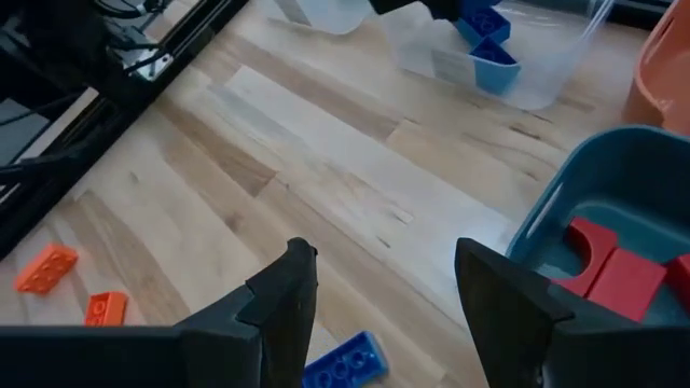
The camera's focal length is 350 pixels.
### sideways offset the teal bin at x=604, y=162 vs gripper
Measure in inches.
right 6.5

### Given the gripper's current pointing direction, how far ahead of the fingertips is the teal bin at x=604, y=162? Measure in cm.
14.2

